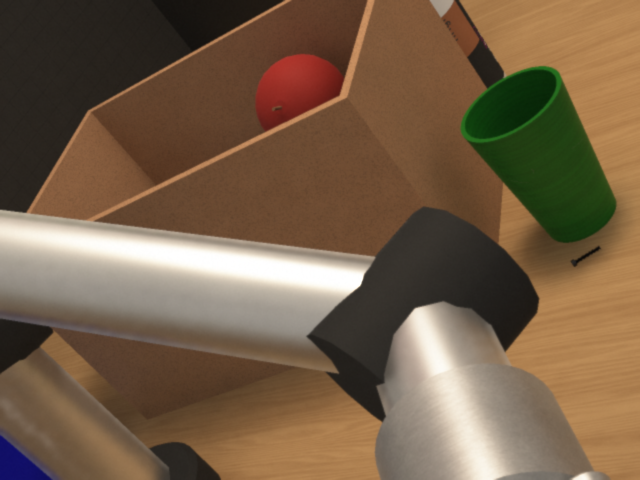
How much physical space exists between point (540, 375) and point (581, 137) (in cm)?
14.5

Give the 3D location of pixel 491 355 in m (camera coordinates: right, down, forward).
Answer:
(0.064, 0.043, 0.402)

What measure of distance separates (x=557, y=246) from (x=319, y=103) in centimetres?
19.7

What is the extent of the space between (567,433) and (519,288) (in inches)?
3.51

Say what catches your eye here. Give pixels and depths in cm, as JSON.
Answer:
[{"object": "cup", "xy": [541, 152], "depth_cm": 62.2}]

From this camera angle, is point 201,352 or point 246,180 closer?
point 246,180

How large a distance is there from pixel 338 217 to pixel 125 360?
0.22 m

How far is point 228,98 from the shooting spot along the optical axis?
2.787 feet

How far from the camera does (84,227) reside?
1.632 ft

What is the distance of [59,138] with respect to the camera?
1.12 meters

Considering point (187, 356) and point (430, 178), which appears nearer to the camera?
point (430, 178)

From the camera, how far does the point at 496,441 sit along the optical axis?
1.129 ft

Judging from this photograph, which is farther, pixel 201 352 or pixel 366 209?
pixel 201 352

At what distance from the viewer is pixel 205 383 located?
78.0cm

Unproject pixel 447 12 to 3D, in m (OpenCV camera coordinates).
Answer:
(0.096, -0.171, 0.802)

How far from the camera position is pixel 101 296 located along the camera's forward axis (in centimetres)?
47.8

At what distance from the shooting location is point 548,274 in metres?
0.66

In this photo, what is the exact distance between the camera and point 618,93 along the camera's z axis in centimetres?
76.1
